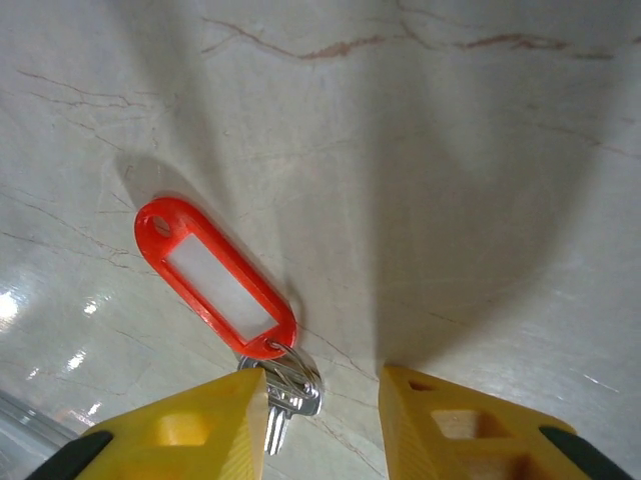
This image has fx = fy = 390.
- Take the red tag as the reference point: in the frame, is the silver key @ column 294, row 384 up or down from it?
- Down
- Considering only horizontal position, should the red tag be moved right or left to be centred in the frame?
- Right
- In image coordinates, is the silver key located right or left of the red tag?
- Right
